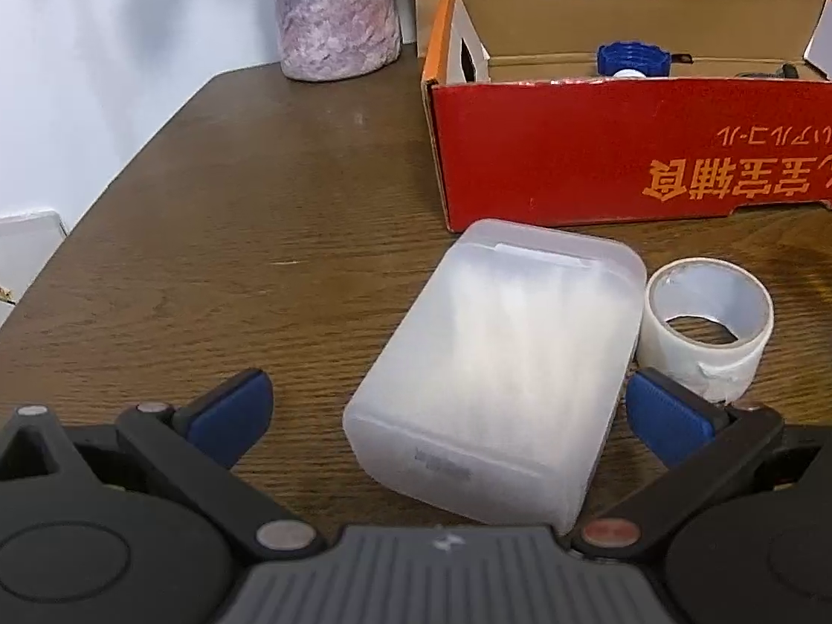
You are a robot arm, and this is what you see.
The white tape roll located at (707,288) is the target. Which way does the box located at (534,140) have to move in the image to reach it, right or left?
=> right
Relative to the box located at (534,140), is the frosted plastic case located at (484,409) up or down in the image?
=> down
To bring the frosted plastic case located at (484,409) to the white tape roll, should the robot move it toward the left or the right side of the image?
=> right
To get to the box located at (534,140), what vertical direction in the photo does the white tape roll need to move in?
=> up
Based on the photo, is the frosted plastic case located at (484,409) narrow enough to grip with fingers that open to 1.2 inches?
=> nope
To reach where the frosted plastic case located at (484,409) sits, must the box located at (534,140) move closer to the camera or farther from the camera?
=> closer
